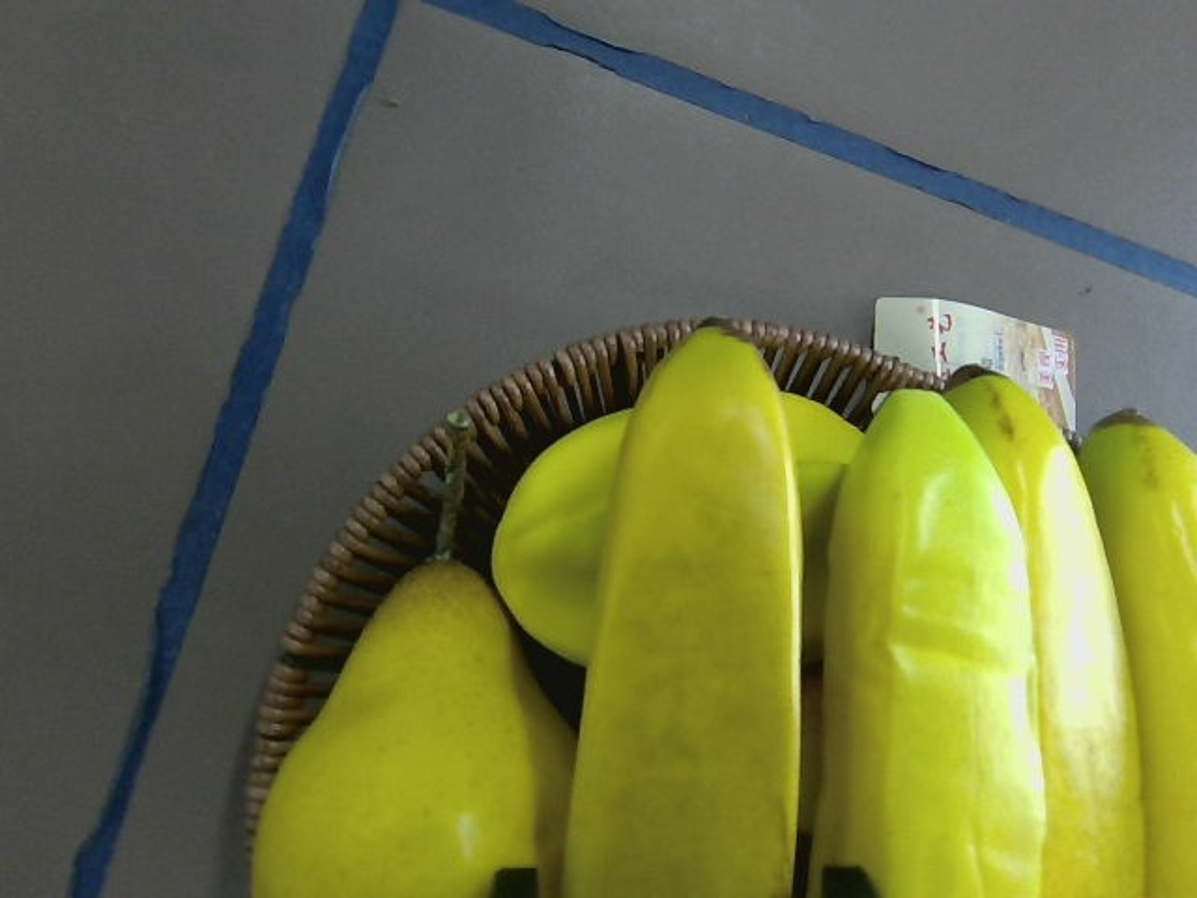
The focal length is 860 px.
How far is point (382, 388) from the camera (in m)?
0.245
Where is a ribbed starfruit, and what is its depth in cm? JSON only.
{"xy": [556, 534], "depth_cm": 18.8}
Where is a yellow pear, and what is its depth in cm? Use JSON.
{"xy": [404, 749], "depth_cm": 16.6}
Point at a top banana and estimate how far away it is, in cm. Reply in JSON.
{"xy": [692, 620], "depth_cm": 14.1}
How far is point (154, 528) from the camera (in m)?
0.232
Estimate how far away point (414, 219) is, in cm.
24.9
